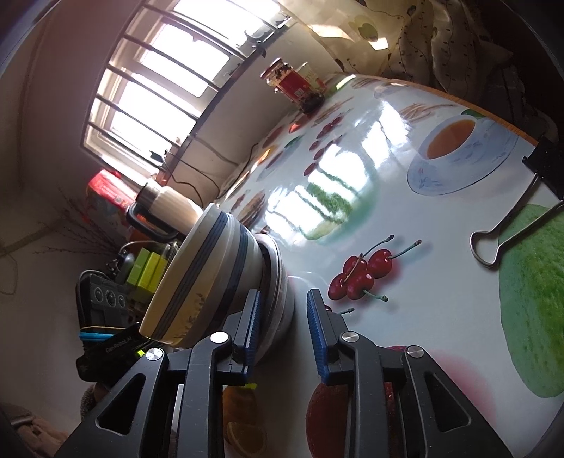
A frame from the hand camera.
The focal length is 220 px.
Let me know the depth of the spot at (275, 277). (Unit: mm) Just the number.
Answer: 131
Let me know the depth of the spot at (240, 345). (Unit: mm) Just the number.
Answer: 74
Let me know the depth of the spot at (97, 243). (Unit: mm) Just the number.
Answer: 876
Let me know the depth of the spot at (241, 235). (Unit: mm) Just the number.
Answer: 131
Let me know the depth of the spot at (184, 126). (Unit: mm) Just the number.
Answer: 673
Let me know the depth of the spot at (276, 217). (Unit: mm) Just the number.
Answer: 262
